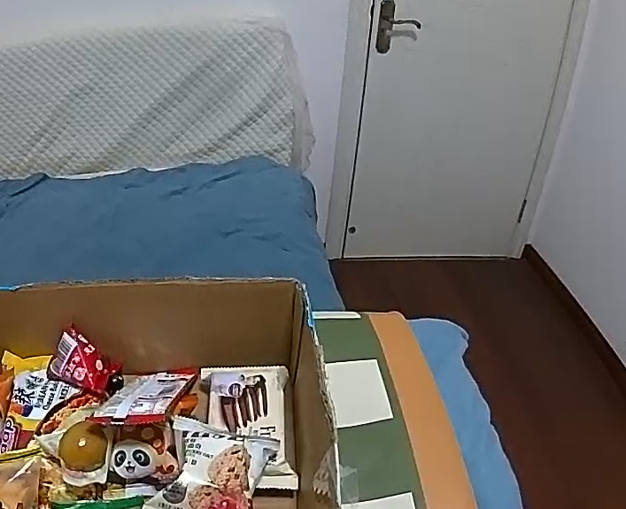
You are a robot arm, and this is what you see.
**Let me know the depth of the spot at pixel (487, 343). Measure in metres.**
1.81 m

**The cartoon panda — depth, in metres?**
0.37 m

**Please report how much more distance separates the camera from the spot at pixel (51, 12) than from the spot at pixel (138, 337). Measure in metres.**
0.95 m

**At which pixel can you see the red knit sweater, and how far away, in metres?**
Not in this picture

